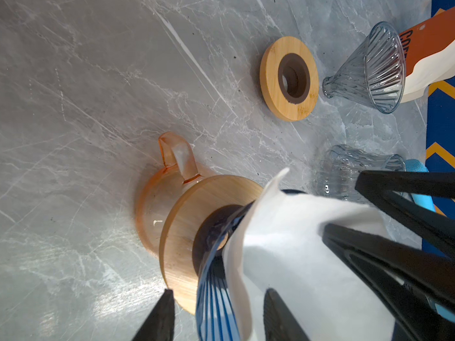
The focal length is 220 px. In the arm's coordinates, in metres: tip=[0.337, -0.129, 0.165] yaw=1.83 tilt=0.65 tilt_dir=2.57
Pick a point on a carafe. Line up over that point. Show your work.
Carafe: pixel (153, 203)
Going straight down, the gripper lands at: (177, 257)
Gap right in the picture ≈ 0.007 m (as if seen from straight overhead; perspective puts the point's pixel left of the landing spot)
Gap up in the picture ≈ 0.021 m
Picture right, in the arm's axes = (cos(yaw), sin(yaw)) = (cos(1.83), sin(1.83)) = (-0.256, 0.967)
Picture up, in the arm's axes = (-sin(yaw), cos(yaw)) = (-0.967, -0.256)
Move = gap right * picture right + gap up * picture up = 0.007 * (-0.256, 0.967) + 0.021 * (-0.967, -0.256) = (-0.022, 0.001) m
New position = tip + move = (0.337, -0.129) + (-0.022, 0.001) = (0.315, -0.128) m
Length of the move = sqrt((-0.022)^2 + 0.001^2) = 0.022 m
Lined up to begin with (within 0.02 m)? 0.022 >= 0.02, so no
